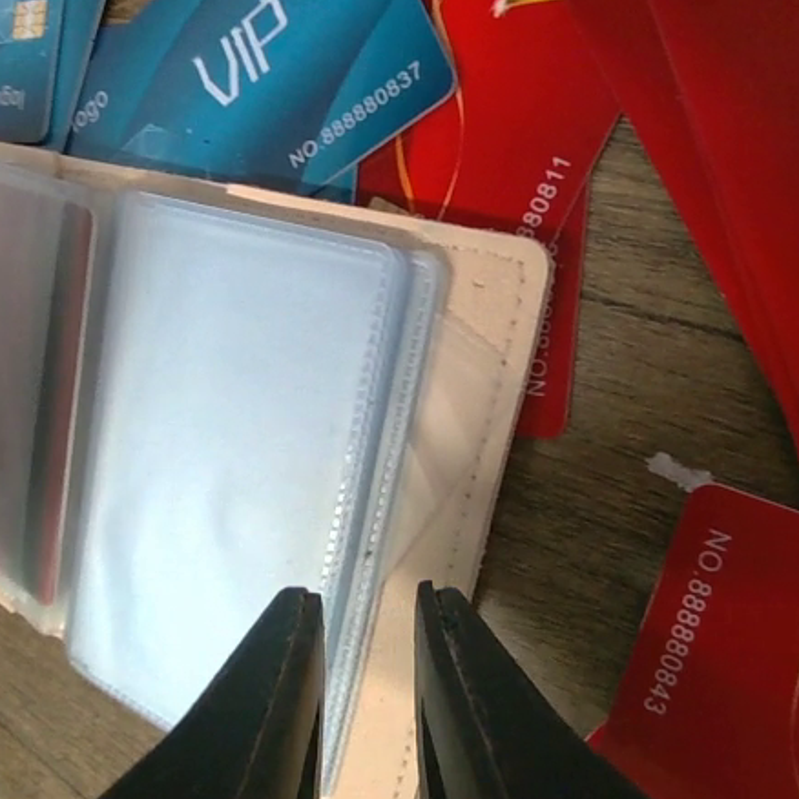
After a pan to centre the pale card holder at (163, 336) that stops halfway, on which side of centre does the pale card holder at (163, 336) remain, left or right?
left
To push the pale card holder at (163, 336) off the nearer of the photo's left and right edges, which side of it do I poke, left or right?
right
